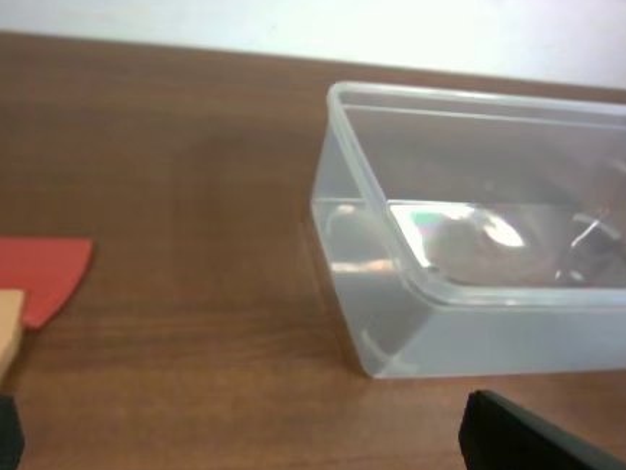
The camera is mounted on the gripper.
Input: Which direction, left or right, in the camera's frame, would you tell someone to slide the orange flat-bladed scraper so it sits level with the gripper side to side?
Output: Right
Input: Which side of the image centre is crowded by the container near [508, 207], right or left?
Output: Right
Input: To drag the orange flat-bladed scraper toward the middle of the image, which side of it do you hold, right or left?
Output: Right
